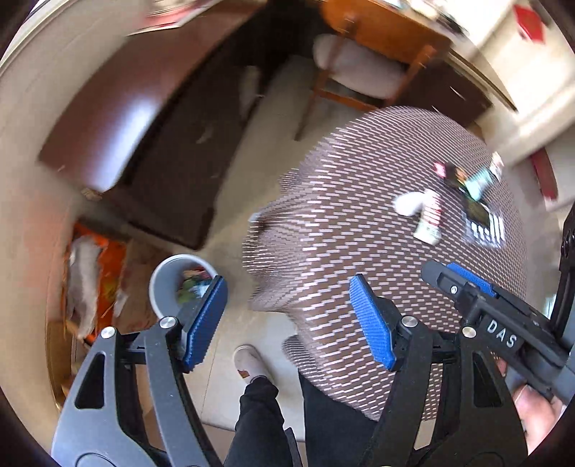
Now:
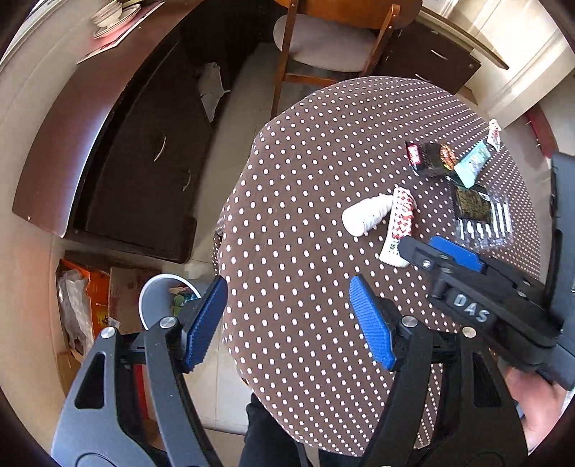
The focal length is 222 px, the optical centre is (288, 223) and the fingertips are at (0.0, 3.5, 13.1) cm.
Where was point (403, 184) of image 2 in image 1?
[431, 188]
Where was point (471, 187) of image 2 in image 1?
[477, 200]
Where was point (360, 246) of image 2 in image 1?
[402, 225]
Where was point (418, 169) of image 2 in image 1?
[441, 180]
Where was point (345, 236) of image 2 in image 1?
[393, 217]
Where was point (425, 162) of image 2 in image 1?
[446, 176]
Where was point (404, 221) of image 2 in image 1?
[434, 212]
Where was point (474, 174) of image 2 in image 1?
[480, 191]
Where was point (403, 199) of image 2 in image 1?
[433, 197]
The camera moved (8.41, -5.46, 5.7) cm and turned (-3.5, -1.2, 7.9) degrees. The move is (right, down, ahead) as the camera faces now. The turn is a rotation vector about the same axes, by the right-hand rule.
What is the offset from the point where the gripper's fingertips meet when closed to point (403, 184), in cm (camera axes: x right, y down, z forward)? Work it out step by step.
In image 1: (431, 188)
Lens distortion: too large to triangulate
Depth ~ 21.5 cm
Right of the camera ~ 12.4 cm
Down from the camera ~ -4.2 cm
Offset = (right, down, depth) - fingertips = (12.4, -4.2, 21.5) - (0.0, 3.5, 13.1) = (12.4, -7.7, 8.4) cm
Between the fingers? no
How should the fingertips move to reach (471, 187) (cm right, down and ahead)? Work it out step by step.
In image 1: (477, 200)
Lens distortion: too large to triangulate
Depth ~ 20.1 cm
Right of the camera ~ 22.5 cm
Down from the camera ~ -4.3 cm
Offset = (right, down, depth) - fingertips = (22.5, -4.3, 20.1) - (0.0, 3.5, 13.1) = (22.5, -7.8, 7.0) cm
Between the fingers? no
